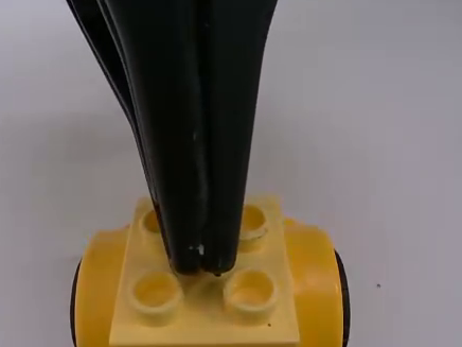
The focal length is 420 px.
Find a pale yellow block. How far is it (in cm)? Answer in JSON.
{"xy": [205, 346], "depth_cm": 7.2}
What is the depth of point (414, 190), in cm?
14.4
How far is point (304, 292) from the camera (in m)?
0.086
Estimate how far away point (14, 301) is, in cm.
12.1
